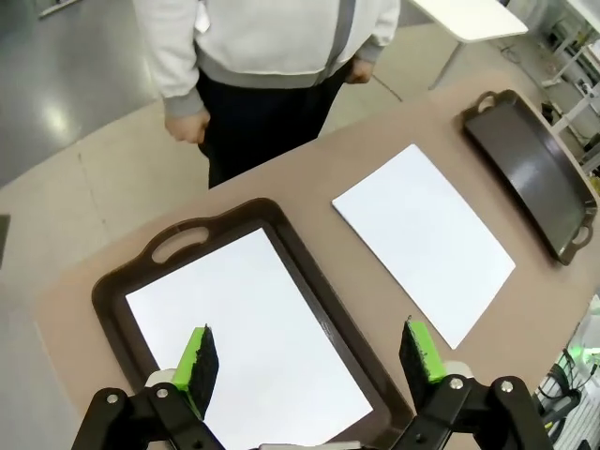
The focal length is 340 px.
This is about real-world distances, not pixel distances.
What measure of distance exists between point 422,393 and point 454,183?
1.789 feet

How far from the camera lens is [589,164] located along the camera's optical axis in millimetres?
1505

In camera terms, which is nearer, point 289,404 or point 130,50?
point 289,404

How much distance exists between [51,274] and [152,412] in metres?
1.54

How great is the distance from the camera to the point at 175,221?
1.506 feet

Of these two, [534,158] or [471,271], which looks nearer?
[471,271]

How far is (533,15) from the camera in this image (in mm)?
2630

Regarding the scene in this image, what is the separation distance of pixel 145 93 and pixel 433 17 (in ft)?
4.86

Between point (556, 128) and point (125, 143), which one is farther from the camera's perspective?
point (556, 128)

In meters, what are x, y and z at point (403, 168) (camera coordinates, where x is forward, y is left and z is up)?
(0.565, -0.181, 0.107)

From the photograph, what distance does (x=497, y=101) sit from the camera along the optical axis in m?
0.68

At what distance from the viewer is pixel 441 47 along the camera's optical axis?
219.4 cm

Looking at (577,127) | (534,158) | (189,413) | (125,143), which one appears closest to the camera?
(189,413)

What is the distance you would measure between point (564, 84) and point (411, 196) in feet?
11.43

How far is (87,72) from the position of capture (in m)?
1.63

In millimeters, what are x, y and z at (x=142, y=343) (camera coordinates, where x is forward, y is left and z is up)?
(392, 203, -148)

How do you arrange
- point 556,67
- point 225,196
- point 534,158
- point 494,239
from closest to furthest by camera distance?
point 225,196 → point 494,239 → point 534,158 → point 556,67

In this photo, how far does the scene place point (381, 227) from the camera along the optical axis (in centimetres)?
51.4

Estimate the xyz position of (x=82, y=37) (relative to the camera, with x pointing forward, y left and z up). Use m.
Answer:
(1.734, 1.500, 1.335)

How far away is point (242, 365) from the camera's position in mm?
404

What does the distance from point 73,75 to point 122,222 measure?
1129 millimetres

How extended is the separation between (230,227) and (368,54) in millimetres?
536

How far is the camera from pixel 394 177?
0.55 metres
